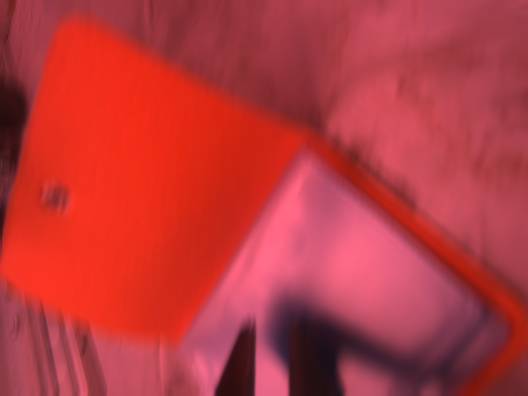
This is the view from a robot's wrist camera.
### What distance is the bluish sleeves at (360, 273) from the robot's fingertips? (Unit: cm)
About 3.5 centimeters

